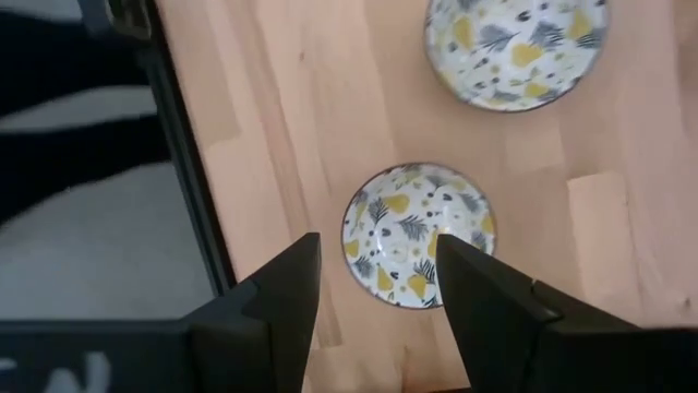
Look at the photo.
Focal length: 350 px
Which is closer: the point at (184, 81), the point at (93, 22)?
The point at (93, 22)
Which is closer: the point at (561, 72), the point at (483, 307)?
The point at (483, 307)
Depth reading at the point at (448, 104), in cm?
32.6 cm
How far is the point at (448, 104) away from the point at (184, 81), in cm?
25.5 cm
Report the depth value at the point at (591, 237). In cm, please.
33.1 cm
I'd like the distance from the camera to the point at (365, 274). In cm, please.
30.7 cm
